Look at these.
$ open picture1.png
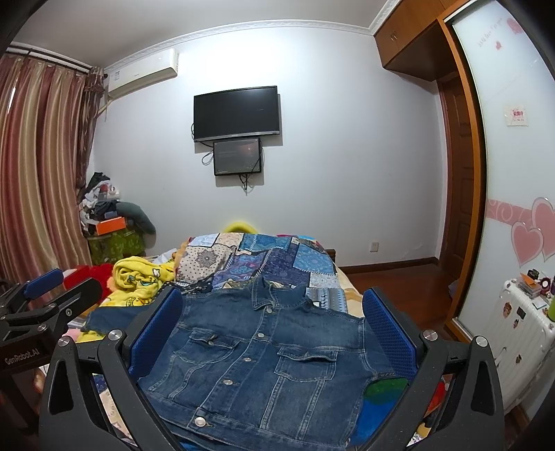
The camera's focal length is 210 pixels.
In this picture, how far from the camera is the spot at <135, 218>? Approximately 1.61 m
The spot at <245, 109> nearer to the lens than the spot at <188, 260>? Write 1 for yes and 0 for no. 0
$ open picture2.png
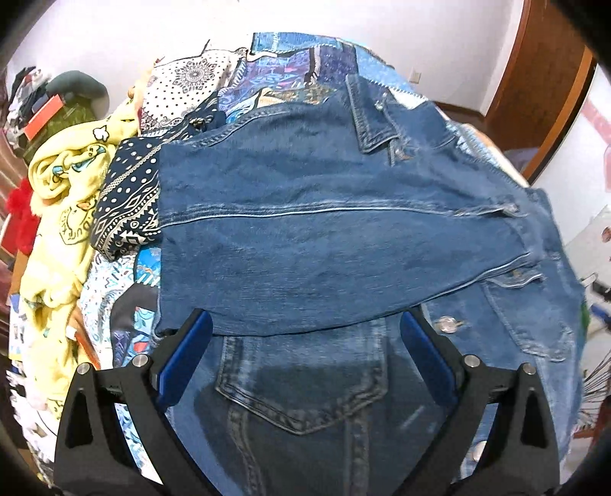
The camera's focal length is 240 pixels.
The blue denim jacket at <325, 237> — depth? Approximately 0.19 m
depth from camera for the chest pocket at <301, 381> Approximately 0.13 m
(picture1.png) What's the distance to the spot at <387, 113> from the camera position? Approximately 1.55 m
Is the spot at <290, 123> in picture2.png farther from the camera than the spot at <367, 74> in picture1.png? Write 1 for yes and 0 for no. 0
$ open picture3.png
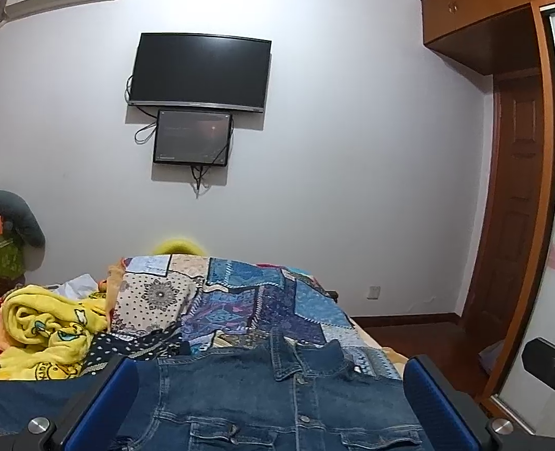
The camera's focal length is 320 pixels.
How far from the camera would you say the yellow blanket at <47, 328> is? Approximately 0.52 m
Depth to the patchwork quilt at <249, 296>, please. Approximately 0.87 m
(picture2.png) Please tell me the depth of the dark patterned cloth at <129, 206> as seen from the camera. Approximately 0.24 m
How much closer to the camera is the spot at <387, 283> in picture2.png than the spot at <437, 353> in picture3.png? 1.57 m
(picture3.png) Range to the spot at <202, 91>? Approximately 1.53 m
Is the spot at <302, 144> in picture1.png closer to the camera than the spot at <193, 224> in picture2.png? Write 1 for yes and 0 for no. 0
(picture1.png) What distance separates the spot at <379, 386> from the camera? Approximately 0.26 m
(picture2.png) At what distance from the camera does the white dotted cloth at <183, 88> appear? Approximately 0.37 m
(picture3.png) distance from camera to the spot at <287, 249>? Approximately 1.85 m
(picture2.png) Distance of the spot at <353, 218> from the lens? Approximately 0.20 m
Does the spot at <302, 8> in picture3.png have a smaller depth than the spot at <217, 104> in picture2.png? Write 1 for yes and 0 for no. 0
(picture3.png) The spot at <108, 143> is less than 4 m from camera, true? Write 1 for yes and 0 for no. 1
